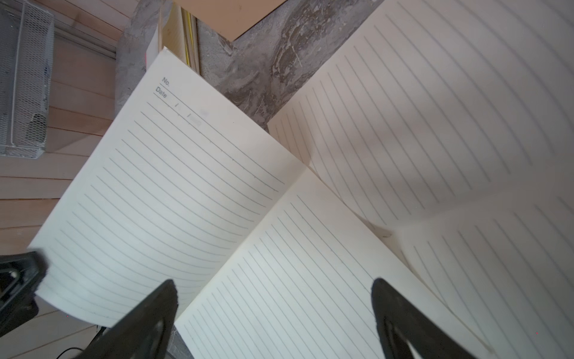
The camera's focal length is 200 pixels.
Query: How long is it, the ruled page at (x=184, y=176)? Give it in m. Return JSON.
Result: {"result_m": 0.219}
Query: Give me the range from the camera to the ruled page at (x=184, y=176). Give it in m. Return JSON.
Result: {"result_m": 0.160}
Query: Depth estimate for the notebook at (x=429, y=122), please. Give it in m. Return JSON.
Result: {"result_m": 0.134}
